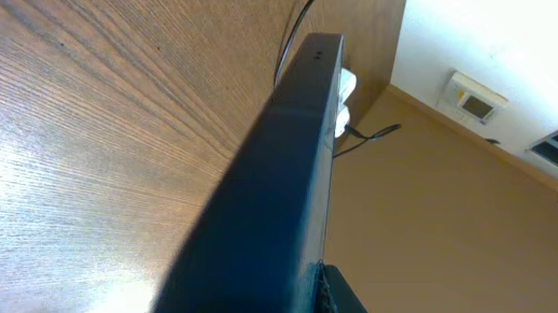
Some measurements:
Between the surface at (126, 168) and the surface at (53, 204), the one more in the foreground is the surface at (53, 204).
From the lens, the surface at (371, 198) is about ninety-one centimetres away.
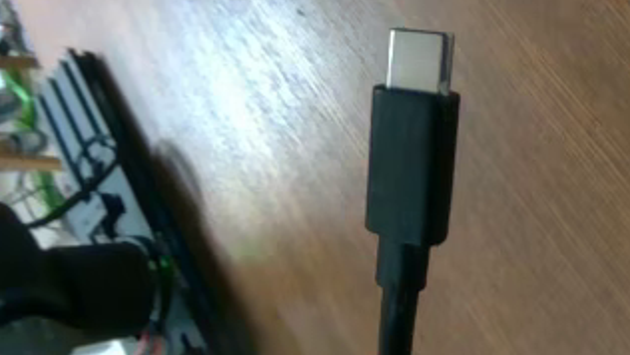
Between the surface at (461, 308) and the surface at (317, 286), the one more in the foreground is the surface at (461, 308).
From the lens, the surface at (465, 322) is about thirty-three centimetres away.
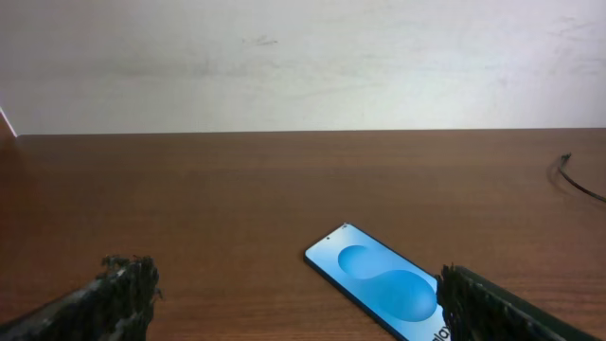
Between the surface at (461, 301) and the surface at (209, 238), the one more in the foreground is the surface at (461, 301).
From the lens, the surface at (389, 64) is about fifty-six centimetres away.
